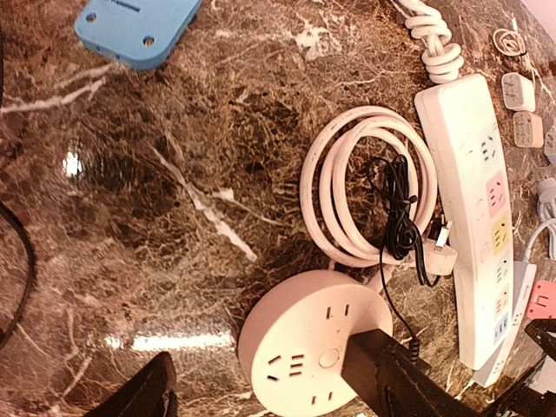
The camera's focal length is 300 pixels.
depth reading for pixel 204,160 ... 15.6 cm
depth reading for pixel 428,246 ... 19.3 cm
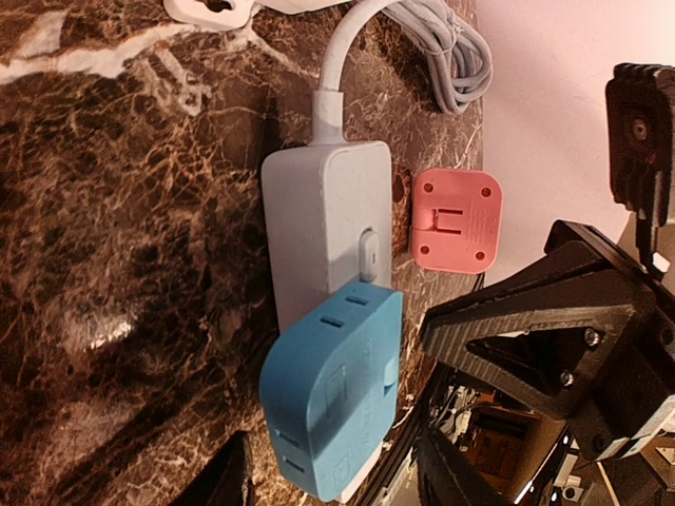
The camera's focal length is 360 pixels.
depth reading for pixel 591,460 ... 10.2 cm
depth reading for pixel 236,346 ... 11.6 cm
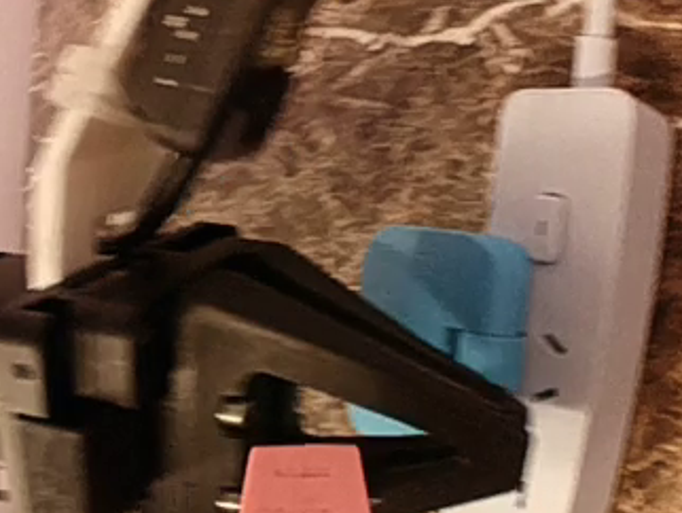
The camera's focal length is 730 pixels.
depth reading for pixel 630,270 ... 17.4 cm
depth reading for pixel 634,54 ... 19.6 cm
